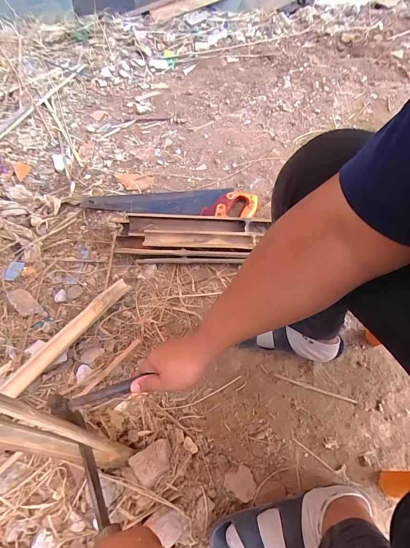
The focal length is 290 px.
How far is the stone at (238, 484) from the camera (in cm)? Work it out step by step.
Endpoints: (242, 464), (242, 503)
Physical span ≈ 6.9 cm
Span in pixels = 503 - 464 = 39 px
Depth = focal length × physical span / span in pixels = 290 × 6.9 / 39 = 51.3 cm
